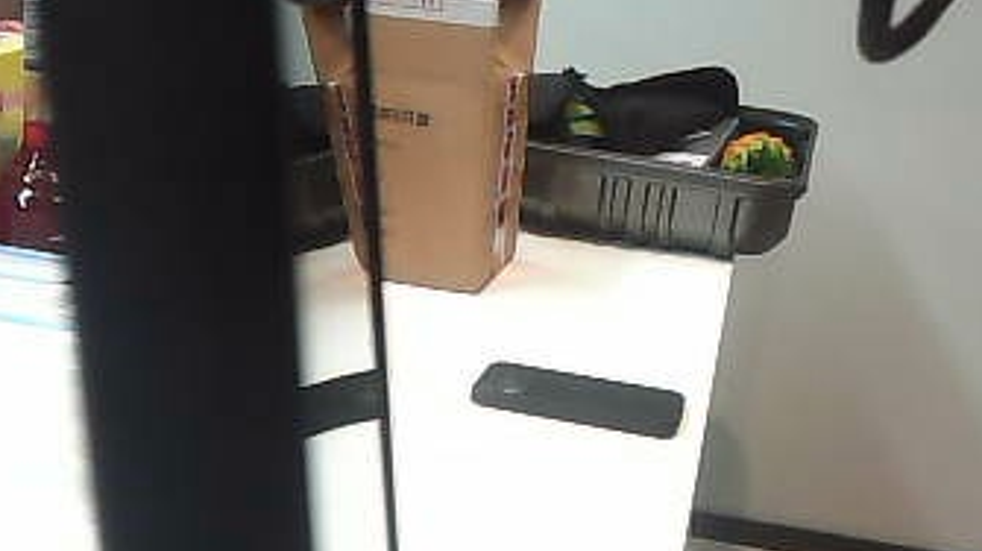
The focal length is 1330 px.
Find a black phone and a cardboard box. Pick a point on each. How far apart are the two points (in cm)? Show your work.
Black phone: pixel (529, 391), depth ≈ 107.3 cm
Cardboard box: pixel (449, 54), depth ≈ 126.9 cm
Gap in the image plane ≈ 31.3 cm
Depth gap = 126.9 − 107.3 = 19.6 cm
Total distance = √(gap in the image plane² + depth gap²) = √(31.3² + 19.6²) = 36.9 cm
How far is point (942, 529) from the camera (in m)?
2.34
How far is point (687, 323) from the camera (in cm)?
129.0
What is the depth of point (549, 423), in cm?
102.5
